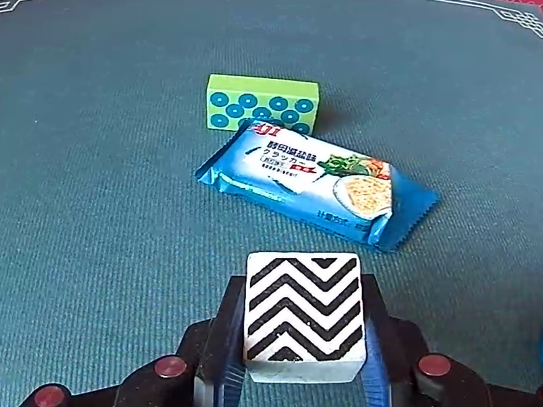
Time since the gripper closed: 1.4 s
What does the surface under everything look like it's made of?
It looks like a woven fabric.

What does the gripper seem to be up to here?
Picking up or placing a block

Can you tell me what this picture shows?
A gripper holds a block with black and white zigzags above a teal cloth, where a blue snack packet lies beside a green block with blue circles.

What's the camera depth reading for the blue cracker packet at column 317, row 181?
Around 0.188 m.

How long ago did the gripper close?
1.4 seconds ago

